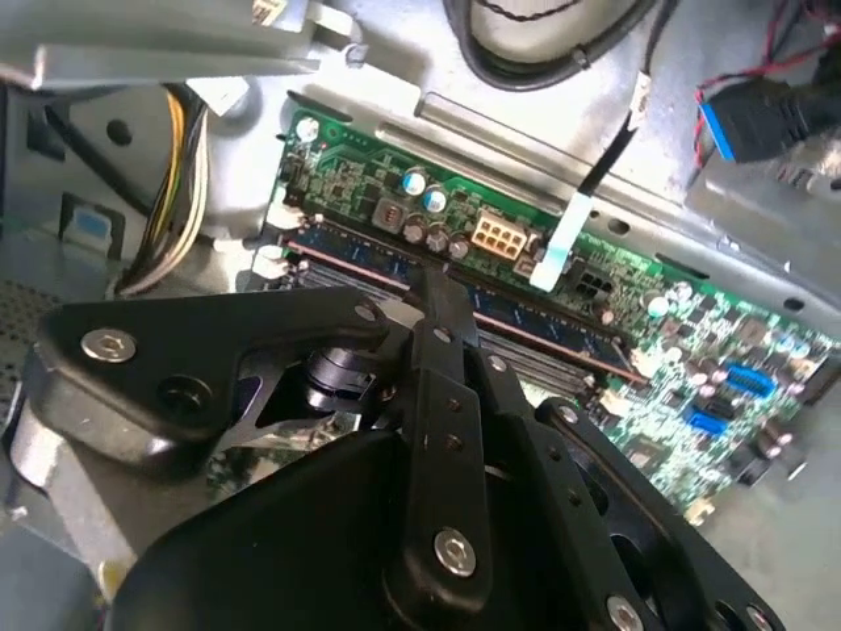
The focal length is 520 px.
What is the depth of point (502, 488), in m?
0.087
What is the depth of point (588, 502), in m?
0.082
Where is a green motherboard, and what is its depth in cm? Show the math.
Position in the image: (702, 373)
Edge pixels: (276, 192), (788, 443)
Size in the image = sqrt((788 - 276)^2 + (443 - 192)^2) = 570 px
Actual size: about 24.0 cm
Distance = focal length * actual size / size in the image = 520 * 24.0 / 570 = 21.9 cm
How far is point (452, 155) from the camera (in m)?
0.198
